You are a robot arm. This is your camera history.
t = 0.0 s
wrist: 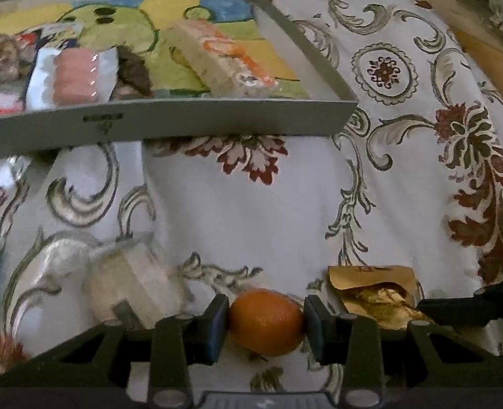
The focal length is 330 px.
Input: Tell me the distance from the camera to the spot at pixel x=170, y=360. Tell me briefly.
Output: The camera is 0.074 meters from the spot at pixel x=170, y=360.
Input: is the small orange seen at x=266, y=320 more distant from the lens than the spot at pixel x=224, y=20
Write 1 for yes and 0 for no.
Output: 0
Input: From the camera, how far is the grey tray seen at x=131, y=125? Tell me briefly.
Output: Roughly 0.187 meters from the viewpoint.
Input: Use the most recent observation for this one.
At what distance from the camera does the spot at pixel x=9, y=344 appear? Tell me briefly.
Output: About 0.117 meters.
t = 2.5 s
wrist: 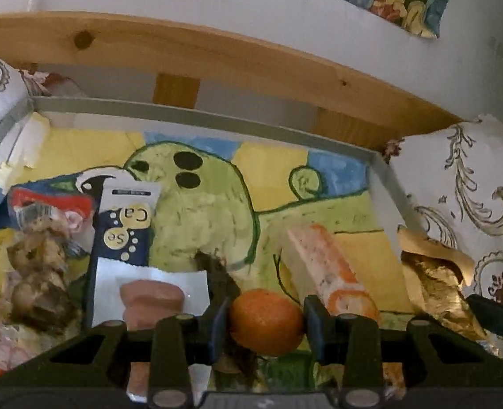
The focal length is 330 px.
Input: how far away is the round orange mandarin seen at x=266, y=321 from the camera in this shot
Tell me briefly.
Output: I'd estimate 0.132 meters.
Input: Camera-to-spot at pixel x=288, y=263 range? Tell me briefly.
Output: Somewhere near 0.215 meters.
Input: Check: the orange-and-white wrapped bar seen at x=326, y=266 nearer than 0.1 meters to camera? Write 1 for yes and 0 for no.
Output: 0
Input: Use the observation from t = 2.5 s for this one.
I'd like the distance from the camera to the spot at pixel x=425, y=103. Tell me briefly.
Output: Close to 0.382 meters.
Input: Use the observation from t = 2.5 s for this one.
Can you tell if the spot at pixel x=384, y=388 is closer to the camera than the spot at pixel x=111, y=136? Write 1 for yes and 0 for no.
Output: 1
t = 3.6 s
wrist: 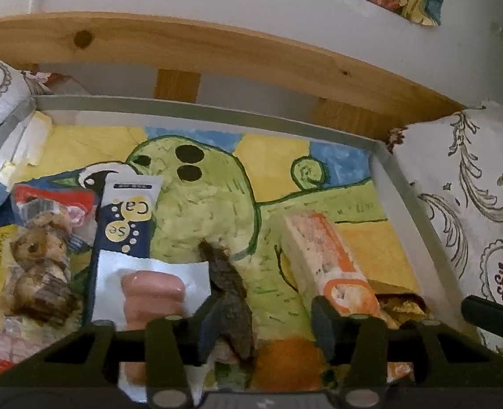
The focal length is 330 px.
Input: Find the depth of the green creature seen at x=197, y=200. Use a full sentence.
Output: The camera is 0.248 meters from the green creature seen at x=197, y=200.
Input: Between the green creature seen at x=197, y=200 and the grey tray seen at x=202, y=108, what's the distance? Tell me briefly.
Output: They're about 0.092 meters apart.
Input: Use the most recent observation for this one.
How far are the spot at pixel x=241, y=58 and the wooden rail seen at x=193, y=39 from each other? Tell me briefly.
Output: Close to 0.055 meters.
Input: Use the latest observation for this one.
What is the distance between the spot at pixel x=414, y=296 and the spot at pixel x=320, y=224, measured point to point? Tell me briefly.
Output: I get 0.084 meters.
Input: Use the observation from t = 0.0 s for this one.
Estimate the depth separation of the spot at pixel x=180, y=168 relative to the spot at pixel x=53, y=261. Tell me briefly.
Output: 0.063 meters farther.
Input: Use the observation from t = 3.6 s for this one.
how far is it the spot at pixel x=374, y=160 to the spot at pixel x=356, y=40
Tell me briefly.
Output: I'd say 0.189 meters.
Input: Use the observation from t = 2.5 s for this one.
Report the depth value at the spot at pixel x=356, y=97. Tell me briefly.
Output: Its depth is about 0.360 meters.
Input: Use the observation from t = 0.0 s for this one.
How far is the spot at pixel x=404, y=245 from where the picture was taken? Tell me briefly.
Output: I'd say 0.220 meters.
